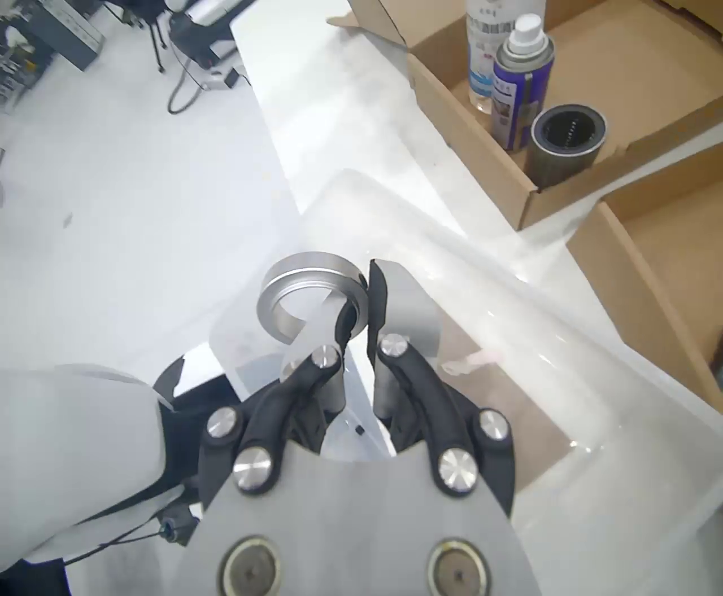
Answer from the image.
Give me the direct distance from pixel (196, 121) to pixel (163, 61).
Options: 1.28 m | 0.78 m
1.28 m

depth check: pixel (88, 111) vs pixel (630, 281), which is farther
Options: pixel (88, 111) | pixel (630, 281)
pixel (88, 111)

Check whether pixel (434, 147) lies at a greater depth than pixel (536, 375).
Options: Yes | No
Yes

